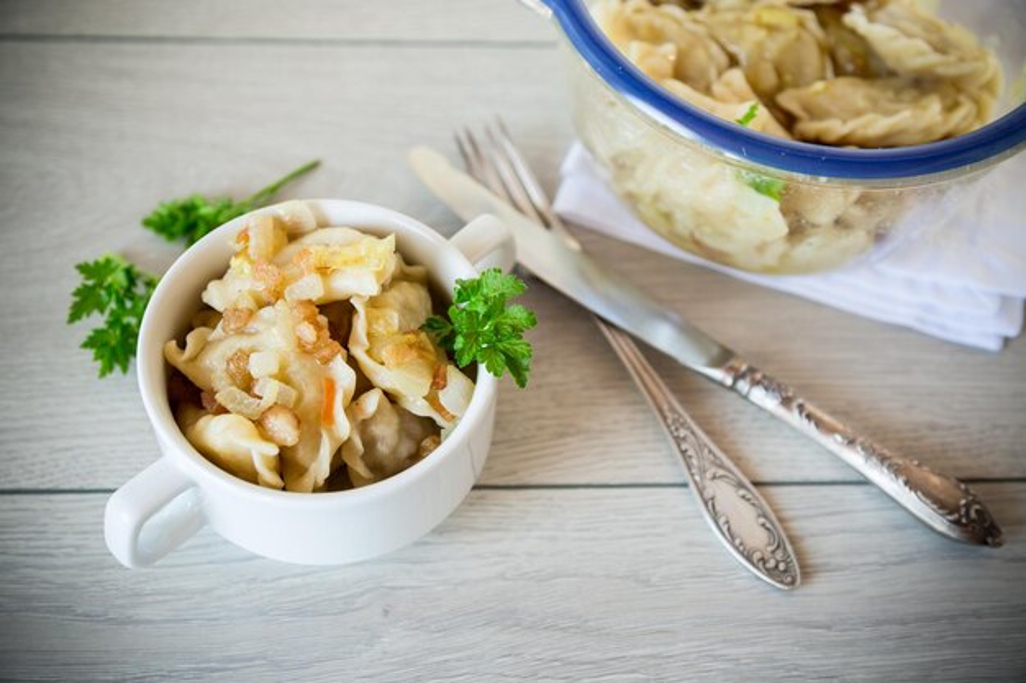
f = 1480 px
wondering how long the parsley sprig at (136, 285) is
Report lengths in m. Looks like 0.092 m.
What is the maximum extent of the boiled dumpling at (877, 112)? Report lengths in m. It measures roughly 0.066 m.
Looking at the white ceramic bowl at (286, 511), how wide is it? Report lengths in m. Maybe 0.133 m.
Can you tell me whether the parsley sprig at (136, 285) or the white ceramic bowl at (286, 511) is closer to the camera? The white ceramic bowl is closer to the camera.
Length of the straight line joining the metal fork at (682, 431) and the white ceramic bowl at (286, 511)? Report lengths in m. Estimated: 0.134 m.
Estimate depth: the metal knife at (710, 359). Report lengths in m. It's about 0.465 m away.
